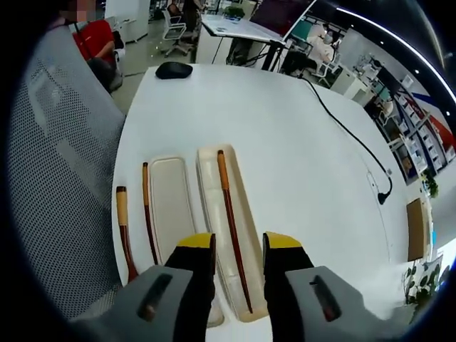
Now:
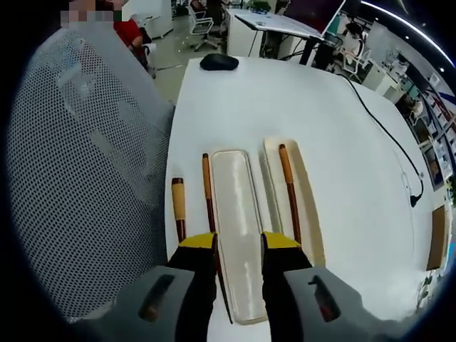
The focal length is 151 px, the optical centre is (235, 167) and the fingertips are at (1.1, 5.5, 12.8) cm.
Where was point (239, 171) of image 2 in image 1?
[177, 178]
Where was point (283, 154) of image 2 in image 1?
[221, 160]
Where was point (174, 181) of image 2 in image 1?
[118, 189]
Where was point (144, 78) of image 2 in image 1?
[98, 90]
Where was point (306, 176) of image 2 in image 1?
[242, 181]
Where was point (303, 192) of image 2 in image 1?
[240, 198]
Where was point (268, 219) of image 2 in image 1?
[203, 224]
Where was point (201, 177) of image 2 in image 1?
[141, 185]
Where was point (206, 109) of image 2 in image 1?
[154, 118]
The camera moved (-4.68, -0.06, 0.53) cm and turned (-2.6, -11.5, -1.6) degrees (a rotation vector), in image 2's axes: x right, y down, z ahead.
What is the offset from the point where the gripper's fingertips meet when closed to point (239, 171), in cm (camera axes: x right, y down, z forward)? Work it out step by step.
Same point in image 1: (177, 178)
Lens distortion: too large to triangulate
Depth ≈ 20.4 cm
Right of the camera = (x − centre x) × depth ÷ focal length = (239 − 235) × 20.4 ÷ 151 = 0.5 cm
Down from the camera = (y − centre y) × depth ÷ focal length = (171 − 167) × 20.4 ÷ 151 = 0.5 cm
Offset = (right, down, depth) − fingertips = (0.5, 0.5, 20.4) − (1.1, 5.5, 12.8) = (-0.6, -5.0, 7.6) cm
Would the fingertips close on that exact spot? no
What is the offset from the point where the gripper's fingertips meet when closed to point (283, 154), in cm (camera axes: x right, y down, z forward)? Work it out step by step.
Same point in image 1: (221, 160)
Lens distortion: too large to triangulate
Depth ≈ 21.2 cm
Right of the camera ≈ 7.1 cm
Down from the camera ≈ -2.0 cm
Offset = (right, down, depth) − fingertips = (7.1, -2.0, 21.2) − (1.1, 5.5, 12.8) = (6.0, -7.5, 8.4) cm
Would the fingertips close on that exact spot? no
